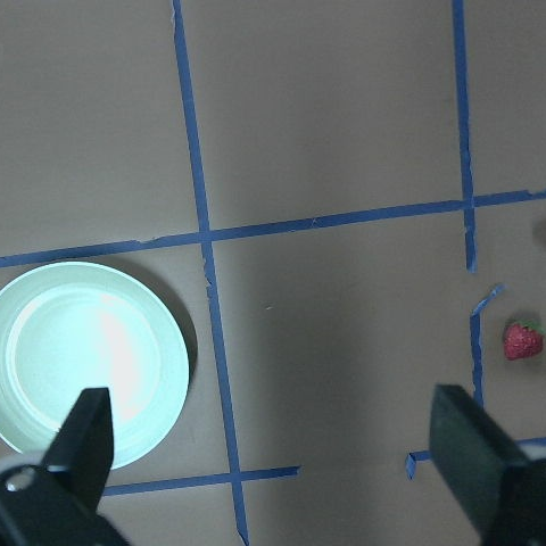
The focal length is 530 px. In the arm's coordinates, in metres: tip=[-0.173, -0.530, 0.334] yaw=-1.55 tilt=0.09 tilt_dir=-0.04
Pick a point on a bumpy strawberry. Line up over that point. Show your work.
Bumpy strawberry: at (524, 336)
Going straight down, the gripper lands at: (251, 270)
Gap right in the image ≈ 0.241 m
Gap up in the image ≈ -0.059 m
Image right, in the arm's axes = (cos(yaw), sin(yaw)) = (cos(-1.55), sin(-1.55)) = (0.021, -1.000)
Image up, in the arm's axes = (-sin(yaw), cos(yaw)) = (1.000, 0.021)
Move = gap right × image right + gap up × image up = 0.241 × (0.021, -1.000) + (-0.059) × (1.000, 0.021) = (-0.054, -0.242) m
New position = tip + move = (-0.173, -0.530) + (-0.054, -0.242) = (-0.227, -0.772) m
Distance to move = √((-0.054)² + (-0.242)²) = 0.248 m
Already lined up (within 0.02 m)? 0.248 ≥ 0.02, so no
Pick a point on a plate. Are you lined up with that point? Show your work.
Plate: at (72, 327)
Going straight down, the gripper lands at: (251, 270)
Gap right in the image ≈ -0.166 m
Gap up in the image ≈ -0.050 m
Image right, in the arm's axes = (cos(yaw), sin(yaw)) = (cos(-1.55), sin(-1.55)) = (0.021, -1.000)
Image up, in the arm's axes = (-sin(yaw), cos(yaw)) = (1.000, 0.021)
Move = gap right × image right + gap up × image up = -0.166 × (0.021, -1.000) + (-0.050) × (1.000, 0.021) = (-0.053, 0.165) m
New position = tip + move = (-0.173, -0.530) + (-0.053, 0.165) = (-0.226, -0.365) m
Distance to move = √((-0.053)² + 0.165²) = 0.173 m
Lined up (within 0.02 m)? 0.173 ≥ 0.02, so no
